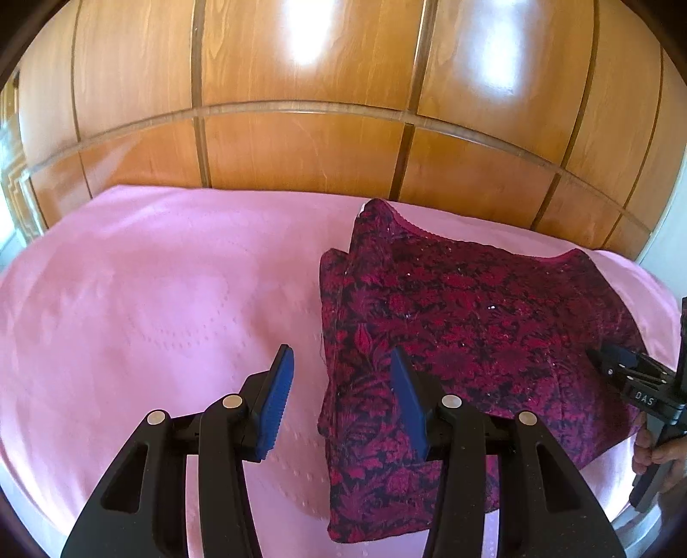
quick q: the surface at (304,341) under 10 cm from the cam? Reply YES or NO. NO
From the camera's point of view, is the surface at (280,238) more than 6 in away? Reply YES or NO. YES
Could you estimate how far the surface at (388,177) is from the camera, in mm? Close to 463 mm.
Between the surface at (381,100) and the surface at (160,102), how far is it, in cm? roughly 40.7 cm
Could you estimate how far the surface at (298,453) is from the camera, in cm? Roughly 16.1 cm from the viewpoint.
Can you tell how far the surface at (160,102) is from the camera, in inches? Its depth is about 12.0 in.
